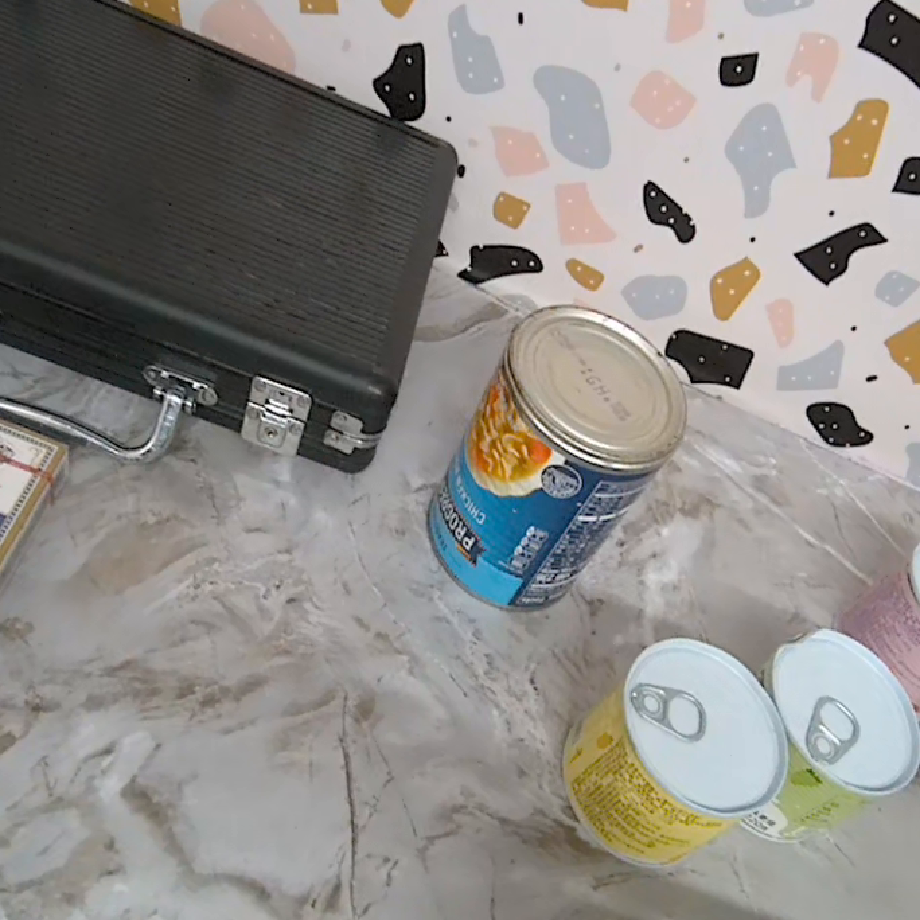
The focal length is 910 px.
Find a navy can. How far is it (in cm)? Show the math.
Pixel: (587, 408)
Opposite edges: (474, 422), (633, 500)
Size in pixels = √((633 - 474)² + (500 - 422)²) = 177 px
Actual size ≈ 7.5 cm
Distance from the camera = focal length · actual size / size in pixels = 910 · 7.5 / 177 = 38.6 cm
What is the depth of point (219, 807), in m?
0.360
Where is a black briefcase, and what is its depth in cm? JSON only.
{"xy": [49, 172], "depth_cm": 41.9}
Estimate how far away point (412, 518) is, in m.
0.462
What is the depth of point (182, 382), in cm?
42.0
